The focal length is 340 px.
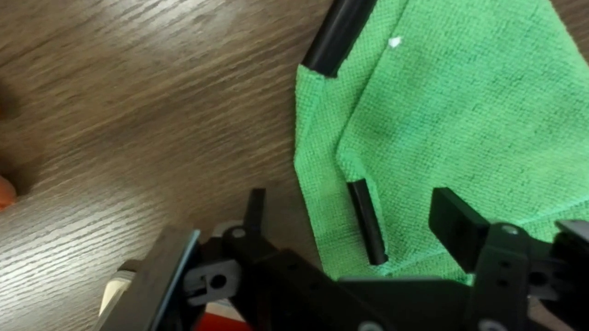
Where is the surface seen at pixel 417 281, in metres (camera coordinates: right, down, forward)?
(0.035, 0.032, 0.095)

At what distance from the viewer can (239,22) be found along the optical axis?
167mm

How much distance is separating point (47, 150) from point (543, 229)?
26.5 centimetres

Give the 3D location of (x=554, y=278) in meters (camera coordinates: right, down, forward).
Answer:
(0.087, 0.037, 0.113)

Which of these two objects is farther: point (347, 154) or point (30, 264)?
point (30, 264)

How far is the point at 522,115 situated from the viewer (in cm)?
16.2

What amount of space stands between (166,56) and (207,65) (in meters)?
0.021

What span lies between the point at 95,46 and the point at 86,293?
0.497 feet

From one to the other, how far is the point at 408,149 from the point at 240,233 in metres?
0.098

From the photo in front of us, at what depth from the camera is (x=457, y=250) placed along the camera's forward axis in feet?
0.459

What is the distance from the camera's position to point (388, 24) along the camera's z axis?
0.160 meters

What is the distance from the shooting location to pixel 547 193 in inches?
6.60

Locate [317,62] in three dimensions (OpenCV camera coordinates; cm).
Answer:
(1.1, -5.0, 16.3)

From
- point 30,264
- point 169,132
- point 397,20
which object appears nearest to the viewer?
point 397,20

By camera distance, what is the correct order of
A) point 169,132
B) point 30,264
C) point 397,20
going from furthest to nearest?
1. point 30,264
2. point 169,132
3. point 397,20

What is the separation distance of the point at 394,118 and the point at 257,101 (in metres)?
0.071

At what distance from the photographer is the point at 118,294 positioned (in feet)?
0.639

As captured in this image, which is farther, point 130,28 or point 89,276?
point 89,276

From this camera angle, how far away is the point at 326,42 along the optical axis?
159 mm

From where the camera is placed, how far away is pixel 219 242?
0.387 ft

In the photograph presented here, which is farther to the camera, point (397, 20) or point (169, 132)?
point (169, 132)

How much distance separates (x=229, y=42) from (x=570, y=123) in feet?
0.553

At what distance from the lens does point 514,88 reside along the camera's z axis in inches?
6.27
